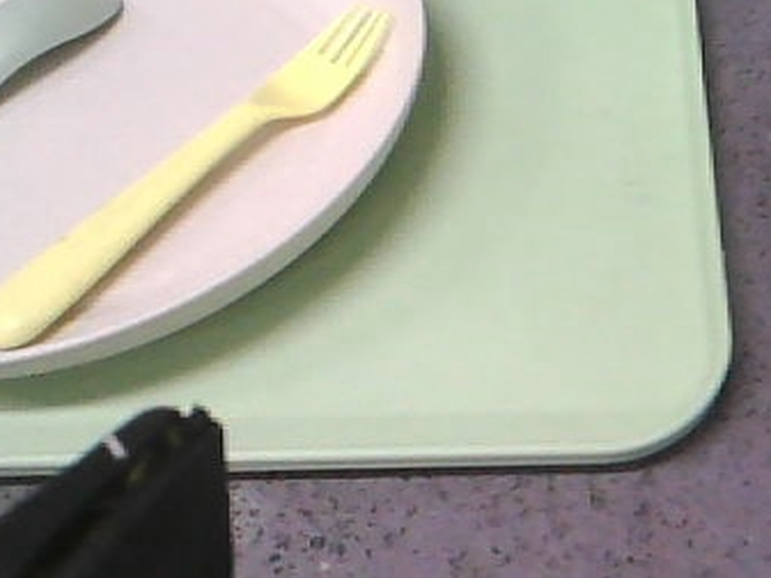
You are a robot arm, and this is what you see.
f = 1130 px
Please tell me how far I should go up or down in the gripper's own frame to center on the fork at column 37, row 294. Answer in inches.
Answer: down 2.9 inches
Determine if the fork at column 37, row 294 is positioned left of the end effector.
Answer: yes
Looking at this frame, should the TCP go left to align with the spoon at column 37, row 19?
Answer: yes
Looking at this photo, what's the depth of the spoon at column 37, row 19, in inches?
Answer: 15.7 inches
